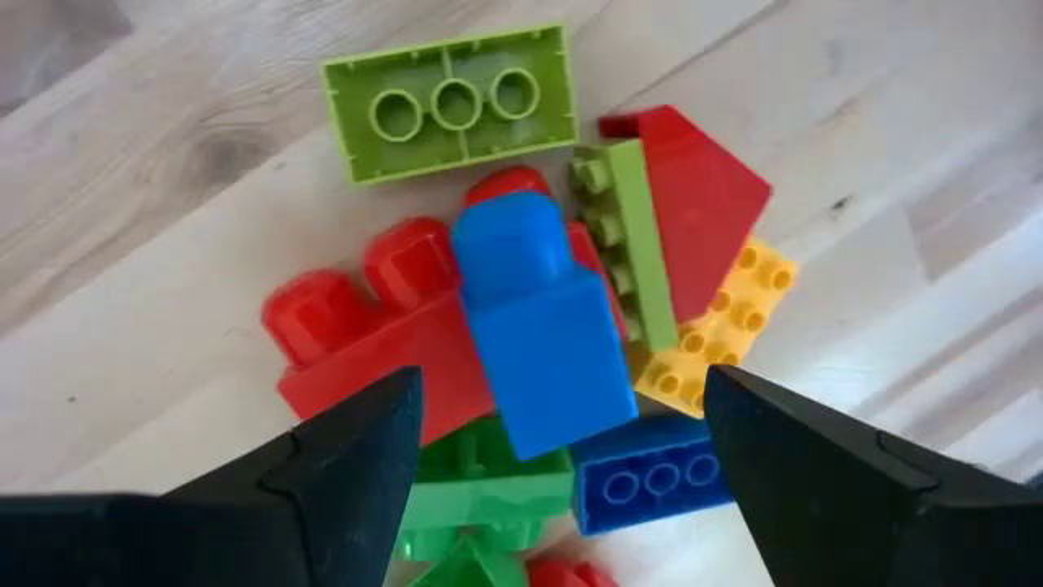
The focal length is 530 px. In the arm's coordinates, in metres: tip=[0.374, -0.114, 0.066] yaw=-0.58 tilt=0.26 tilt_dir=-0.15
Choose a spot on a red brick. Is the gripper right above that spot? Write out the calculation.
Red brick: at (367, 333)
Going straight down, the gripper lands at: (553, 365)
Gap right in the image ≈ -0.043 m
Gap up in the image ≈ 0.000 m
Image right, in the arm's axes = (cos(yaw), sin(yaw)) = (cos(-0.58), sin(-0.58)) = (0.836, -0.548)
Image up, in the arm's axes = (-sin(yaw), cos(yaw)) = (0.548, 0.836)
Move = gap right × image right + gap up × image up = -0.043 × (0.836, -0.548) + 0.000 × (0.548, 0.836) = (-0.036, 0.024) m
Target = tip + move = (0.374, -0.114) + (-0.036, 0.024) = (0.338, -0.090) m
Length of the move = √((-0.036)² + 0.024²) = 0.043 m
Lined up (within 0.02 m)? 0.043 ≥ 0.02, so no
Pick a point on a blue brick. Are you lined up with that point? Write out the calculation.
Blue brick: at (538, 326)
Going straight down, the gripper lands at: (553, 365)
Gap right in the image ≈ -0.004 m
Gap up in the image ≈ 0.009 m
Image right, in the arm's axes = (cos(yaw), sin(yaw)) = (cos(-0.58), sin(-0.58)) = (0.836, -0.548)
Image up, in the arm's axes = (-sin(yaw), cos(yaw)) = (0.548, 0.836)
Move = gap right × image right + gap up × image up = -0.004 × (0.836, -0.548) + 0.009 × (0.548, 0.836) = (0.002, 0.010) m
Target = tip + move = (0.374, -0.114) + (0.002, 0.010) = (0.376, -0.104) m
Length of the move = √(0.002² + 0.010²) = 0.010 m
Lined up (within 0.02 m)? 0.010 < 0.02, so yes
